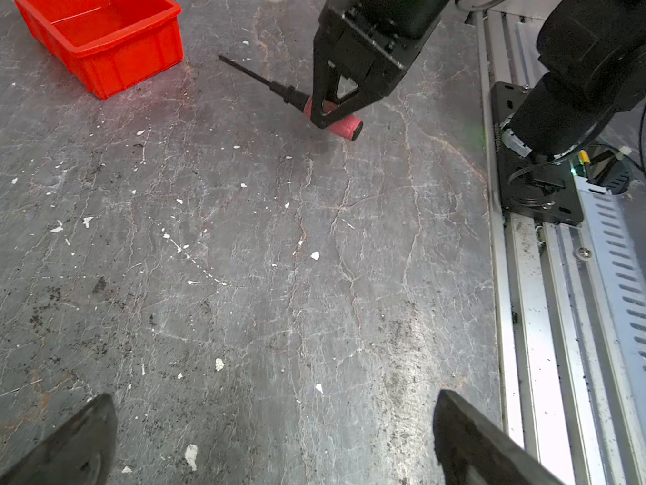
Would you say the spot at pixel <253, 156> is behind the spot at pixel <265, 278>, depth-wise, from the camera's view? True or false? true
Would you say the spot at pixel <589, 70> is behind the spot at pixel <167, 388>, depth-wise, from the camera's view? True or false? true
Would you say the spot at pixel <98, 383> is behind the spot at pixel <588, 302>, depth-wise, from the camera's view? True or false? false
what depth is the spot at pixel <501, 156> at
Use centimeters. 37.4 cm
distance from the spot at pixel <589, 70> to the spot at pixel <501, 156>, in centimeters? 10.1 cm
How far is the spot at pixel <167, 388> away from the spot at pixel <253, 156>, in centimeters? 22.1 cm
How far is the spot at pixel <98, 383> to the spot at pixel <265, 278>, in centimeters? 13.8 cm
